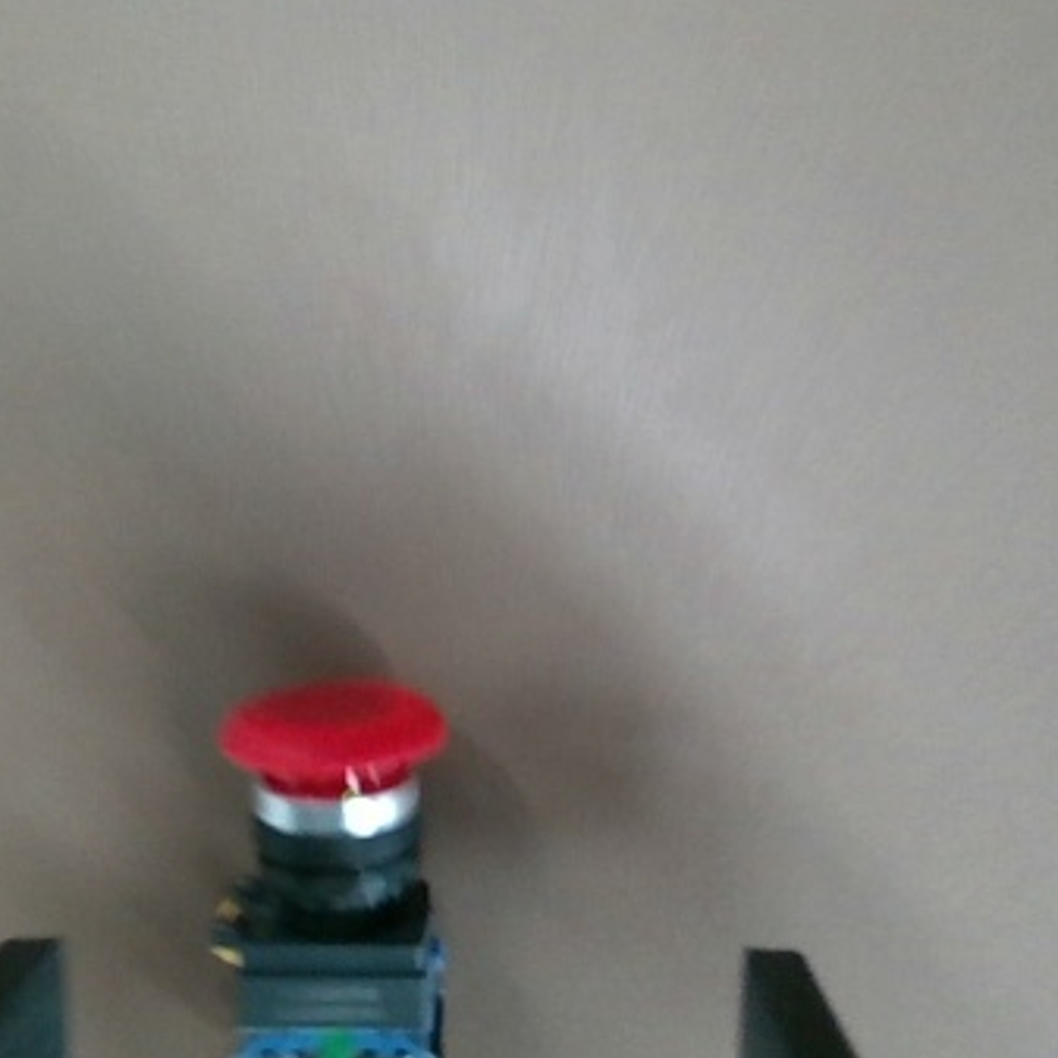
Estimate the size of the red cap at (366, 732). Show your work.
Real span ≈ 3.7 cm
Opposite edges: (229, 756), (443, 720)
Span in pixels = sqrt((443 - 229)^2 + (756 - 720)^2) = 217 px
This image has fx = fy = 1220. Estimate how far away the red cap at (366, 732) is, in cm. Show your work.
Distance from the camera = focal length * real span / span in pixels = 1220 * 3.7 / 217 = 20.8 cm
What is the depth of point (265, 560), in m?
0.225
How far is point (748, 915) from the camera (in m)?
0.232
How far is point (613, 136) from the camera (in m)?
0.218
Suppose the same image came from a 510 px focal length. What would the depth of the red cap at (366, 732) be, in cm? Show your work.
Distance from the camera = focal length * real span / span in pixels = 510 * 3.7 / 217 = 8.7 cm
